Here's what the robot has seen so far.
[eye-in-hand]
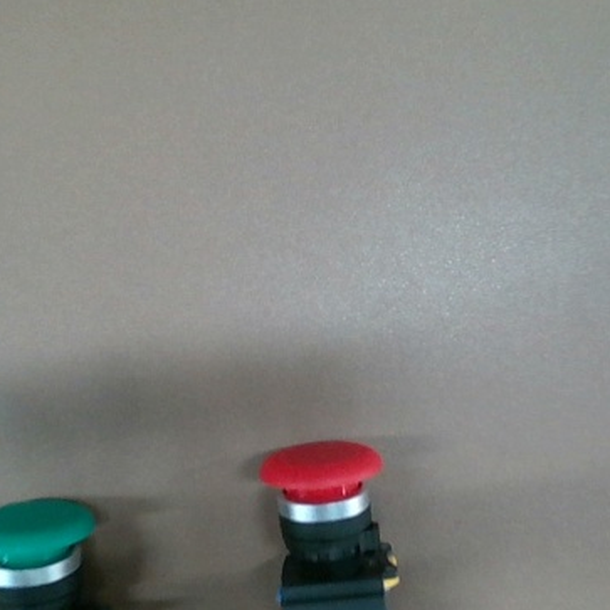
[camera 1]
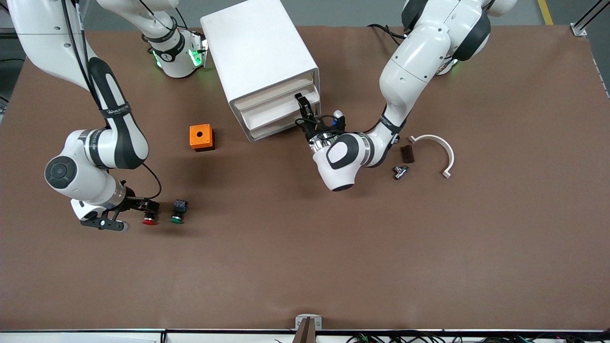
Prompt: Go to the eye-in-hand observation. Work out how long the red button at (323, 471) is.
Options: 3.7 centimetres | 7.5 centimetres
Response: 3.7 centimetres

